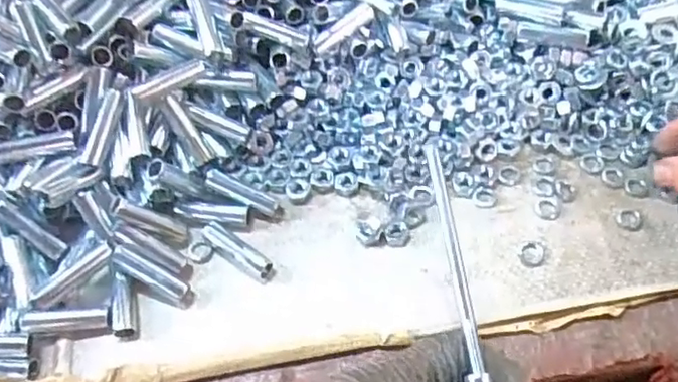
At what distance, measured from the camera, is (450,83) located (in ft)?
1.246

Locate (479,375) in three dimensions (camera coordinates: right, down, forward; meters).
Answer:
(0.057, 0.075, 0.254)

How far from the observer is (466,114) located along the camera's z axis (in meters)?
0.371

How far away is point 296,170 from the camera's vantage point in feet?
1.208

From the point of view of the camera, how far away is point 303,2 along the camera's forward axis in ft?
1.230

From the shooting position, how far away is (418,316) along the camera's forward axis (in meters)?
0.320

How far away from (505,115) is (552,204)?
0.196ft

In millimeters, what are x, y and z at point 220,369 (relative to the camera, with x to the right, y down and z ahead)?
(-58, 88, 311)

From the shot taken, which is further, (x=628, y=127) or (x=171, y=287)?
(x=628, y=127)

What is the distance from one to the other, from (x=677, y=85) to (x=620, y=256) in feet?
0.381

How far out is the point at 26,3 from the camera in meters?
0.336

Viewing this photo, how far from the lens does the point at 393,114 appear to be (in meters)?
0.374

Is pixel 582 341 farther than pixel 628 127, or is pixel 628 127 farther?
pixel 628 127

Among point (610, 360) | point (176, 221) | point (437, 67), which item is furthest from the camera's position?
point (437, 67)

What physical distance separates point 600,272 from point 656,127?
104 millimetres

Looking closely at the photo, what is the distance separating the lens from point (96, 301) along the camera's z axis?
33.3 centimetres

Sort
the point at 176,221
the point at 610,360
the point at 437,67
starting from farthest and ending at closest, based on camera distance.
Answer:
1. the point at 437,67
2. the point at 176,221
3. the point at 610,360

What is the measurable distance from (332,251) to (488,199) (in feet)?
0.307

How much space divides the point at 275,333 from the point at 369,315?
4.9cm

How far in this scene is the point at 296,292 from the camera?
0.333 m

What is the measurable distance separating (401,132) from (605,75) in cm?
12.8

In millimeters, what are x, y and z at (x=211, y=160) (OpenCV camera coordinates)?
(-73, -18, 360)

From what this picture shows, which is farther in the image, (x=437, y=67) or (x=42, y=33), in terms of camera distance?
(x=437, y=67)
